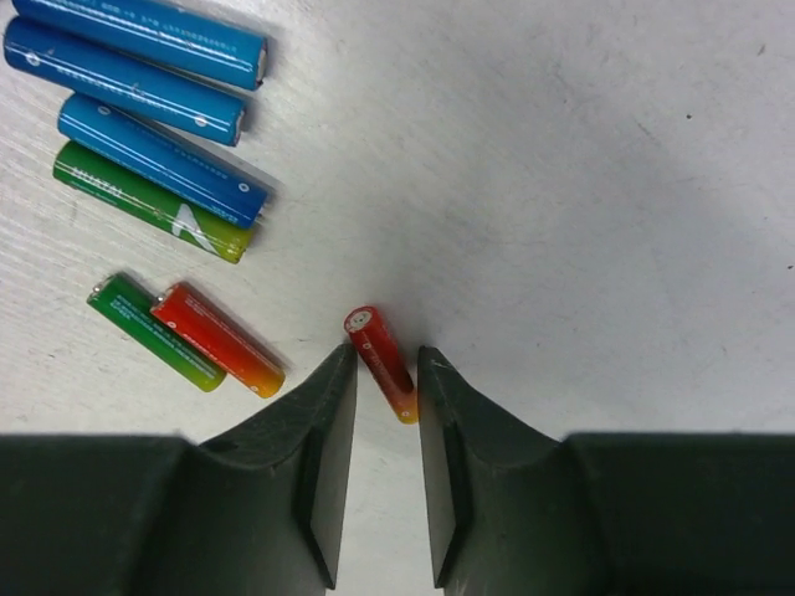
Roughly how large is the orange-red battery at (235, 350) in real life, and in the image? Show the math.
True size ~ 4.3 cm
Opposite edges: (163, 294), (280, 385)
Apparent size = sqrt((280 - 163)**2 + (385 - 294)**2) = 148 px
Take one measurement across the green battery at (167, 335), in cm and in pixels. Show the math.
True size ~ 4.3 cm
Opposite edges: (100, 284), (223, 379)
Apparent size = sqrt((223 - 100)**2 + (379 - 284)**2) = 155 px
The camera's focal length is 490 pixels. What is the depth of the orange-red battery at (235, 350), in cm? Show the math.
Distance from the camera = focal length * true size / apparent size = 490 * 4.3 / 148 = 14.2 cm
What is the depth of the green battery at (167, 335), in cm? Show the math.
Distance from the camera = focal length * true size / apparent size = 490 * 4.3 / 155 = 13.6 cm
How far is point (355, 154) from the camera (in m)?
0.110
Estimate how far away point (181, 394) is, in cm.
16.4
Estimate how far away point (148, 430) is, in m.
0.177
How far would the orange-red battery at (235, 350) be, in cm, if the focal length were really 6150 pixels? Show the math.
Distance from the camera = focal length * true size / apparent size = 6150 * 4.3 / 148 = 178.7 cm
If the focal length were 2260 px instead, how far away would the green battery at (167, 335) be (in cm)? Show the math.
Distance from the camera = focal length * true size / apparent size = 2260 * 4.3 / 155 = 62.7 cm
